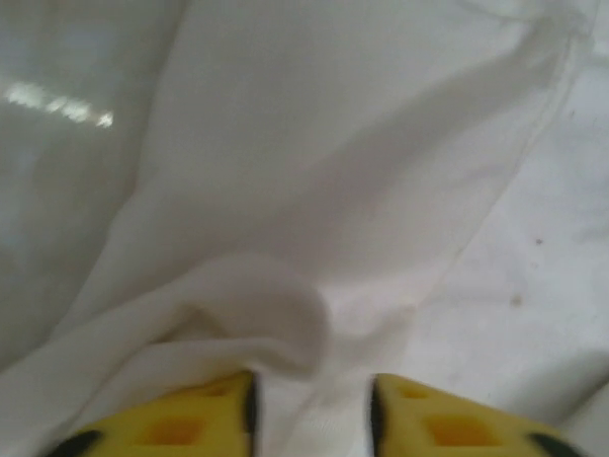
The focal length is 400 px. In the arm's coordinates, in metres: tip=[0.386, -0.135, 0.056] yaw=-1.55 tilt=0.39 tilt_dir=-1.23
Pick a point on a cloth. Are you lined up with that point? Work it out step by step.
Cloth: at (429, 157)
Where the gripper would land: (292, 354)
Error right in the image ≈ 0.050 m
Error up in the image ≈ 0.049 m
Image right, in the arm's axes = (cos(yaw), sin(yaw)) = (cos(-1.55), sin(-1.55)) = (0.021, -1.000)
Image up, in the arm's axes = (-sin(yaw), cos(yaw)) = (1.000, 0.021)
Move = error right * image right + error up * image up = 0.050 * (0.021, -1.000) + 0.049 * (1.000, 0.021) = (0.050, -0.049) m
Goal = tip + move = (0.386, -0.135) + (0.050, -0.049) = (0.436, -0.184) m
Length of the move = sqrt(0.050^2 + (-0.049)^2) = 0.070 m
Lined up (within 0.02 m)? 0.070 >= 0.02, so no
